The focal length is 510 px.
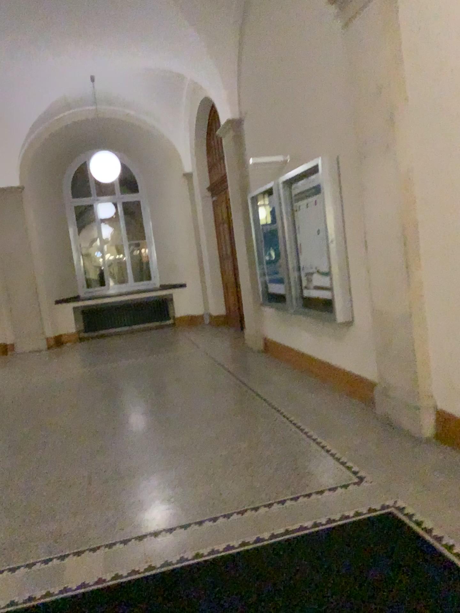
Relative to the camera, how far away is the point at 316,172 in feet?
15.5

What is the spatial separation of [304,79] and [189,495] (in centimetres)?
380

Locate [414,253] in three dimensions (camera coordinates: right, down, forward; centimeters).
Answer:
(127, -32, 350)

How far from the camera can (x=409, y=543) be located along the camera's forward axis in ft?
7.89

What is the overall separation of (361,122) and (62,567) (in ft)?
11.2

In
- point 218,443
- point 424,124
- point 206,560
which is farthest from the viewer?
point 218,443

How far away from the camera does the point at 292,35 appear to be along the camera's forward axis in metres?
4.97

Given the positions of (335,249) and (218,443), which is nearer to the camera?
(218,443)

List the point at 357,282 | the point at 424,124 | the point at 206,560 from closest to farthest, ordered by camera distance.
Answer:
the point at 206,560 < the point at 424,124 < the point at 357,282

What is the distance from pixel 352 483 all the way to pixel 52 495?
6.47 ft

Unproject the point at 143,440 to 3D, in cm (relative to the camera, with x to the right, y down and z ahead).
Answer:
(-72, 119, 429)

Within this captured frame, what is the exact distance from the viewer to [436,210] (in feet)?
10.7

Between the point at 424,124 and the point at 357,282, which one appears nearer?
the point at 424,124

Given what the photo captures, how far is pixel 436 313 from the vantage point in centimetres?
342

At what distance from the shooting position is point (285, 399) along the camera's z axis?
16.4 feet

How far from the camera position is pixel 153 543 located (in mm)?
2693

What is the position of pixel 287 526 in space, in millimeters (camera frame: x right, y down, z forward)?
(310, 1203, 2701)

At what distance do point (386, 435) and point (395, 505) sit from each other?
3.40 feet

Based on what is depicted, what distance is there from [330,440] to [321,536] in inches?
50.6

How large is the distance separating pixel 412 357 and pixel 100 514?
2330 millimetres

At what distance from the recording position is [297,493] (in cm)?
306

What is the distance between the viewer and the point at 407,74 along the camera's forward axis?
11.0 feet
